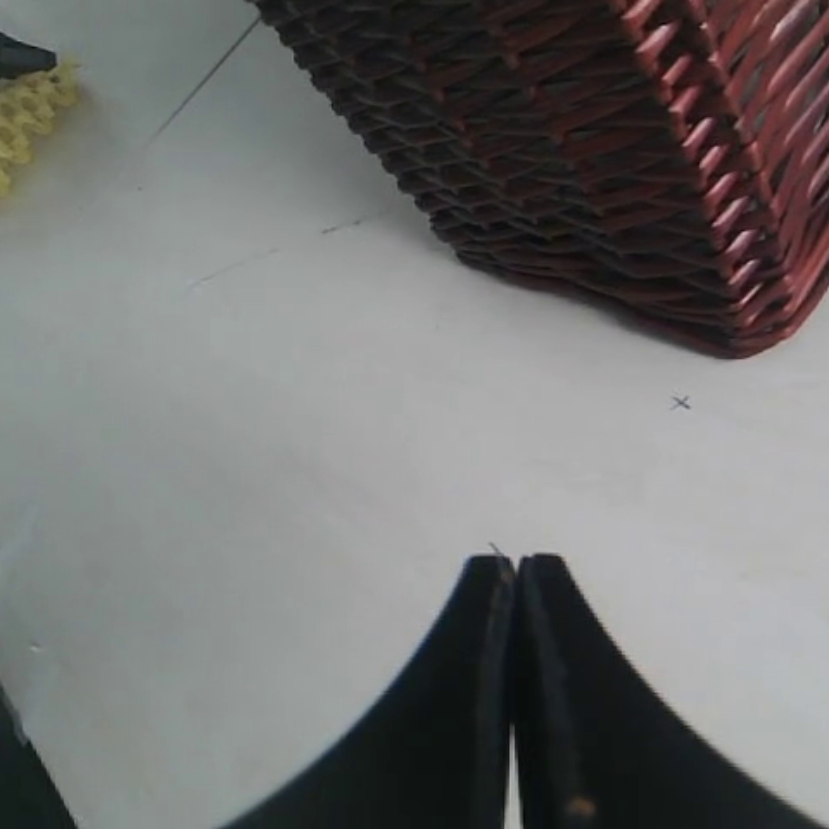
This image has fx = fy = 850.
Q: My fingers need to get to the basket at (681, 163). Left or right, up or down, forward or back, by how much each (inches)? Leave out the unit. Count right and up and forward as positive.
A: 2.3, 1.6, 7.3
